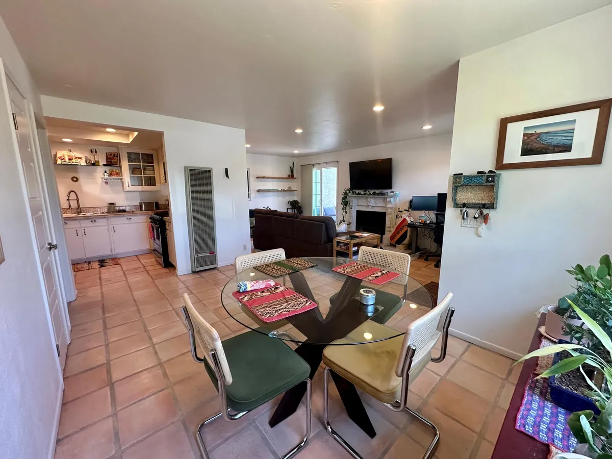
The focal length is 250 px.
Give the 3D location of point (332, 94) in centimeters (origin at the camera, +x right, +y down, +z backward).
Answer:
(29, -149, -272)

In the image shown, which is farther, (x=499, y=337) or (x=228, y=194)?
(x=228, y=194)

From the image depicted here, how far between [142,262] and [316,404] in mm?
4282

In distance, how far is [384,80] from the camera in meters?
2.39

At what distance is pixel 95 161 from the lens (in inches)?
183

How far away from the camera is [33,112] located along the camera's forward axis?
2045 millimetres

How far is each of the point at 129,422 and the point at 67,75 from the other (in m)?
2.85

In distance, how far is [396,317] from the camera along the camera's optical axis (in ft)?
4.83

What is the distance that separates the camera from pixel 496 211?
1.93 meters

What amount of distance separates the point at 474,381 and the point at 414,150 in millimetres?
4486

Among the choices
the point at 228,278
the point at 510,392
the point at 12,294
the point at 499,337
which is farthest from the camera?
the point at 228,278

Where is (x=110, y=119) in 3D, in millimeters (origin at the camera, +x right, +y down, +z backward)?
(-2421, -1367, -3053)

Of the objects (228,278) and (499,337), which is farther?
(228,278)

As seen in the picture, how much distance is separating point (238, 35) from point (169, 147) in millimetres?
2393

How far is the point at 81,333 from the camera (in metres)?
2.33

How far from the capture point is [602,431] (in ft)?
1.62

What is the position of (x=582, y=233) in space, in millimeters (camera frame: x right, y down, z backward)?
(1801, 25, -1608)

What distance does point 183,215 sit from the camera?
12.5 ft

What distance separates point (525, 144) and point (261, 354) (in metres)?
2.25

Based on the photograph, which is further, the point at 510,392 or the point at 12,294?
the point at 510,392

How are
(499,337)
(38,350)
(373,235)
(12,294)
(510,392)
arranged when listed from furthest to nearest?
(373,235) → (499,337) → (510,392) → (38,350) → (12,294)

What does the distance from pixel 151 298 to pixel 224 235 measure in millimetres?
1505

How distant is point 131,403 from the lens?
158 cm
